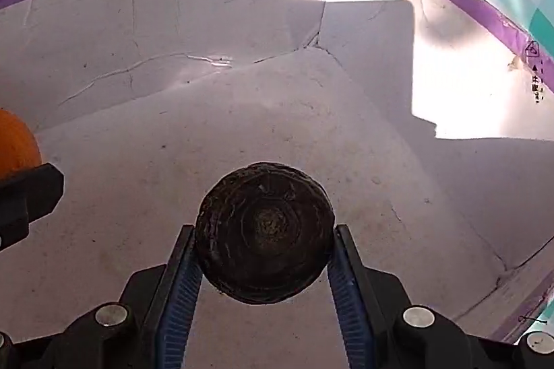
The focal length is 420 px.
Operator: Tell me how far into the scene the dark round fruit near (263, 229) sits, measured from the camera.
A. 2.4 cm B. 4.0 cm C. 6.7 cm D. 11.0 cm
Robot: D. 11.0 cm
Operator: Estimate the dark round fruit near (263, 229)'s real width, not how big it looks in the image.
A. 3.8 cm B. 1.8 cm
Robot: A. 3.8 cm
